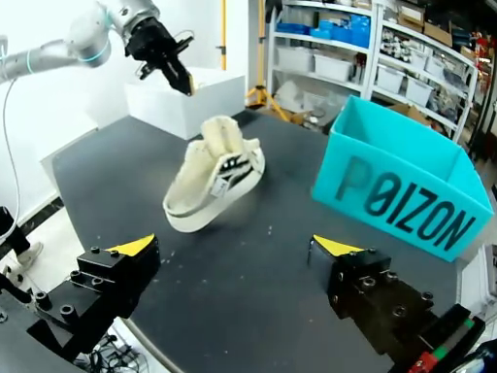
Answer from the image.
If only the right half of the picture were blacked out, would the teal shoebox be mostly blacked out too?
=> yes
If this photo were flipped horizontally, left to right, would the teal shoebox be on the left or right side of the shoe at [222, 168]?
=> left
